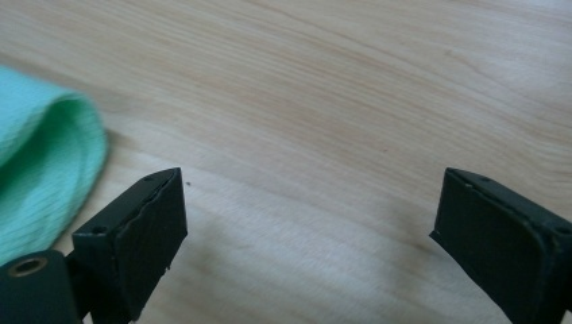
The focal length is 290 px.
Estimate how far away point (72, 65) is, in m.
0.142
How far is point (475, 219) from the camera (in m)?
0.075
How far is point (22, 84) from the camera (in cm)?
10.5
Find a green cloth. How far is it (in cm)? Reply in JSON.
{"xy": [53, 134], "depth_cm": 11.1}
